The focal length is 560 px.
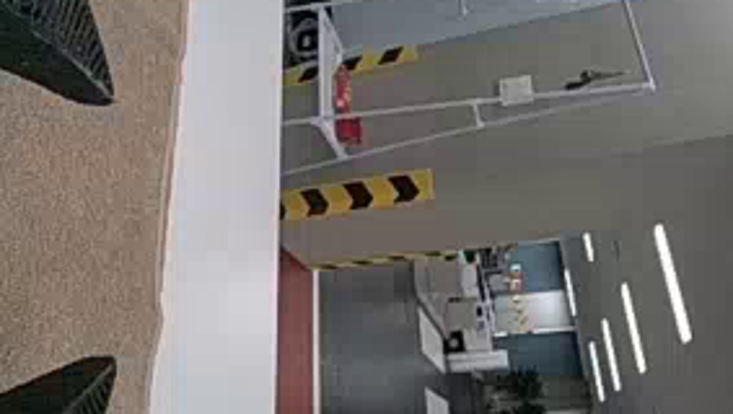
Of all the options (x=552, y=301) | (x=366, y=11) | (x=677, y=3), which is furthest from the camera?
(x=552, y=301)

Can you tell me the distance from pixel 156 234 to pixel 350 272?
148.34 inches

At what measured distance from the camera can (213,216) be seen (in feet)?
1.46

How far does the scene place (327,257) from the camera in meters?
2.87

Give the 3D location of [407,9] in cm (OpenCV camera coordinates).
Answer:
(18.0, -89.0, 257.8)

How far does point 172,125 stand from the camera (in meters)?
0.38

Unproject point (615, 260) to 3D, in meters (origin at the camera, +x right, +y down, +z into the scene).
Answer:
(3.783, 0.820, 8.819)

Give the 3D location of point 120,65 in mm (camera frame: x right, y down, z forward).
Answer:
(-150, -86, 335)

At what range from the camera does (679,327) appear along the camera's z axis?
5.86m

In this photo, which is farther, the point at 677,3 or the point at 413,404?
the point at 413,404

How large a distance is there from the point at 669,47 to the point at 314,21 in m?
1.48

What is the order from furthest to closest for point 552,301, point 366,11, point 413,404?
point 552,301 > point 413,404 > point 366,11

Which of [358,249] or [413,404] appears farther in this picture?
[413,404]

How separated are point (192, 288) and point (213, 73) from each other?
0.633 ft

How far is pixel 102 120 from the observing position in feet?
1.02

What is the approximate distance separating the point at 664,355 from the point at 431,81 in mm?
5851

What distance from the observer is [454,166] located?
2215 millimetres

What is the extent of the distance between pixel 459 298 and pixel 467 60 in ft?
20.80

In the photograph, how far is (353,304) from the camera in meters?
3.97

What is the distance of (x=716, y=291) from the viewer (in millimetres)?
4827

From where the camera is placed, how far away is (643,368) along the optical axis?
7.74 m

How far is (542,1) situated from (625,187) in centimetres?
83.3

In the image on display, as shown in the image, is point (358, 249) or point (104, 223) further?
point (358, 249)
